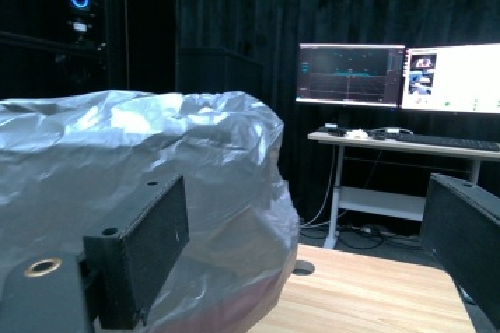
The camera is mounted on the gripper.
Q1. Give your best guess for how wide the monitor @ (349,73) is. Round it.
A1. 33 cm or so.

